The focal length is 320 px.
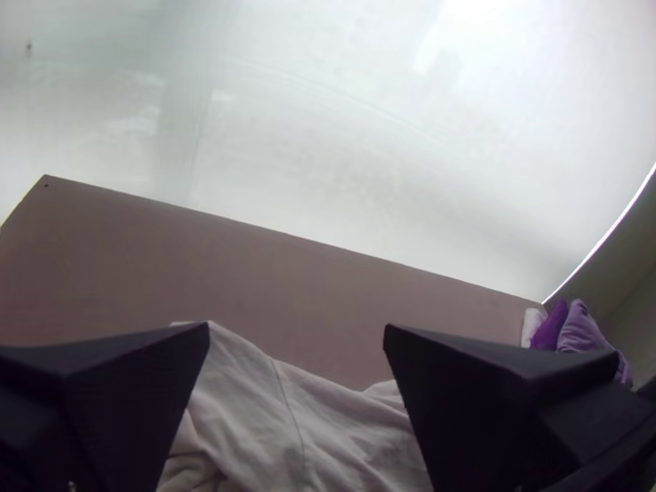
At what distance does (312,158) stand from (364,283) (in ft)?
0.787

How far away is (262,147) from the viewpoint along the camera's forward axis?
0.519 meters

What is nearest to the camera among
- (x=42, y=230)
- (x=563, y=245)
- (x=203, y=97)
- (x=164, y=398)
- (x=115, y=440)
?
(x=115, y=440)

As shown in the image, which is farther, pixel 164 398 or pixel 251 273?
pixel 251 273

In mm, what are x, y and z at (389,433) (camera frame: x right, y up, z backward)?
(73, -205, -299)

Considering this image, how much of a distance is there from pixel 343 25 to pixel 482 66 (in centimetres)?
26.9

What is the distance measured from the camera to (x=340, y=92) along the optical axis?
0.476m

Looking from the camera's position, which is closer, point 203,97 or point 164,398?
point 164,398

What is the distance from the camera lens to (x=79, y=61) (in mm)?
333

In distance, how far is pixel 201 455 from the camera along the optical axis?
0.636 ft

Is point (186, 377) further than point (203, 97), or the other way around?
point (203, 97)

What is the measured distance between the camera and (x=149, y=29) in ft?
1.116

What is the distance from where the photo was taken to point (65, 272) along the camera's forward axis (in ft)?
0.866

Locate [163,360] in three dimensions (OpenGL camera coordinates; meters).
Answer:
(-0.043, -0.030, -0.071)

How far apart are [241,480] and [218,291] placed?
0.735 ft

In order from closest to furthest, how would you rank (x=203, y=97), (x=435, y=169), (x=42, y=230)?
(x=42, y=230)
(x=203, y=97)
(x=435, y=169)

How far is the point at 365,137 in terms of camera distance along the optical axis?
0.537 m

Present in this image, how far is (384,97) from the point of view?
19.39 inches

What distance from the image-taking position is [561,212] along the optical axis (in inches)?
28.85

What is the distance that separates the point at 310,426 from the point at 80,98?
0.608m

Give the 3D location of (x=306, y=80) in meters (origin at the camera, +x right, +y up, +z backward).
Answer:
(-0.029, 0.266, -0.455)

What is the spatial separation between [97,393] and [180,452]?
218 mm

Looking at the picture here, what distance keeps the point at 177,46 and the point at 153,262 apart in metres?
0.333
